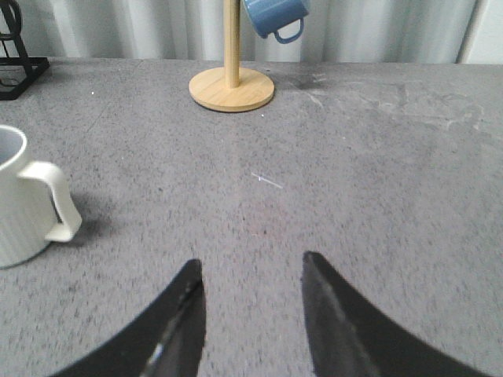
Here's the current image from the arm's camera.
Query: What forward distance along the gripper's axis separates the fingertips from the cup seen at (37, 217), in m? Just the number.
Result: 0.185
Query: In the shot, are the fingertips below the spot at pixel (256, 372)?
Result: no
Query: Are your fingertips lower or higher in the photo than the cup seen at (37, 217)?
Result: lower
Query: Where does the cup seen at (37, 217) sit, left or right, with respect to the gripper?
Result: left
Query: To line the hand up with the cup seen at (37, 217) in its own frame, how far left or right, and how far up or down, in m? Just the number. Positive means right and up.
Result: [-0.172, -0.067]
